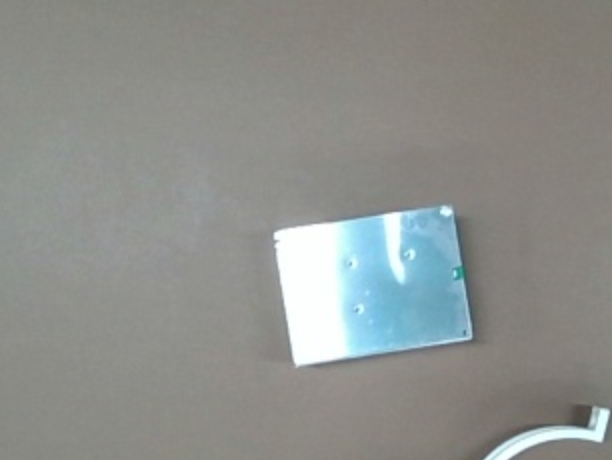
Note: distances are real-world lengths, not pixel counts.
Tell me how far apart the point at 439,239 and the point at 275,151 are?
14.8cm

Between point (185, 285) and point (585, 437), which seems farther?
point (185, 285)

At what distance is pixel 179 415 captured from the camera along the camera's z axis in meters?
0.600

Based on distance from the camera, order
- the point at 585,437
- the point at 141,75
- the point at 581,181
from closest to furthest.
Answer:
the point at 585,437, the point at 581,181, the point at 141,75

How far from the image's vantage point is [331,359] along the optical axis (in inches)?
21.83

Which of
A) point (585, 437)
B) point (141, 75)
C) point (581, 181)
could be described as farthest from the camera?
point (141, 75)

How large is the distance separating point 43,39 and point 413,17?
0.289 meters

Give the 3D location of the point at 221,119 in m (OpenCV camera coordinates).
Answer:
(-0.064, -0.085, 0.619)

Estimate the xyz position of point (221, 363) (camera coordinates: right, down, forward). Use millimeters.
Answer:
(-64, 103, 601)

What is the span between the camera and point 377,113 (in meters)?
0.608

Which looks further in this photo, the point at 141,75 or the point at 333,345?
the point at 141,75

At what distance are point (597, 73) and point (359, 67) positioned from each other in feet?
0.610

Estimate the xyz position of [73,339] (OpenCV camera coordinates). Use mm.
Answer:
(-178, 85, 614)

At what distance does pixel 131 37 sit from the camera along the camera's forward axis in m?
0.632

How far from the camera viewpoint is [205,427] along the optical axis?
0.597 metres

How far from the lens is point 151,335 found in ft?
1.995

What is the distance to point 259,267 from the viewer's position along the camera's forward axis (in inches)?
23.82

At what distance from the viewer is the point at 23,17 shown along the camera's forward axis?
25.29 inches

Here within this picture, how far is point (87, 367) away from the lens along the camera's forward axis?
0.611m

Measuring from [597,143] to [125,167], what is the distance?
14.43 inches

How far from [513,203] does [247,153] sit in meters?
0.209

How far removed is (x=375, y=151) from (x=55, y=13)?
0.893ft
